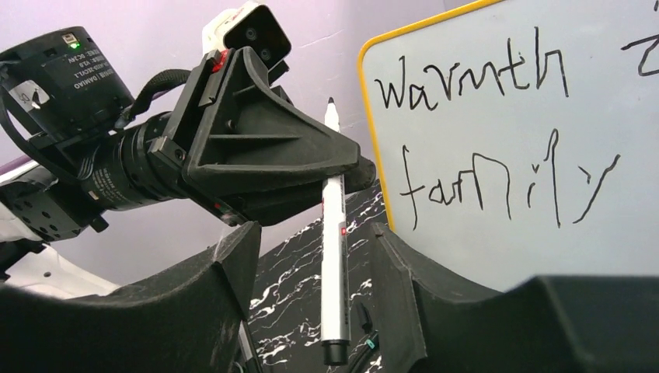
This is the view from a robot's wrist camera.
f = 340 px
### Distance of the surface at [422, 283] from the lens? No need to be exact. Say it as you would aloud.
Eight centimetres.

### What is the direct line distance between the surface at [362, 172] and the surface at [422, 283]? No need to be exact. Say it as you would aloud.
Nine centimetres.

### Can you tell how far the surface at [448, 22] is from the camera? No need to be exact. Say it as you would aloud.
Twenty-eight centimetres.

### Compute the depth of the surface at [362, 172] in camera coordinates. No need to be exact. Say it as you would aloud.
Sixteen centimetres.

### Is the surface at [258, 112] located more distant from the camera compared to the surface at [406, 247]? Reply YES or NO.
YES.

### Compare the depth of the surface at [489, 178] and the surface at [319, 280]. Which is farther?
The surface at [319, 280].

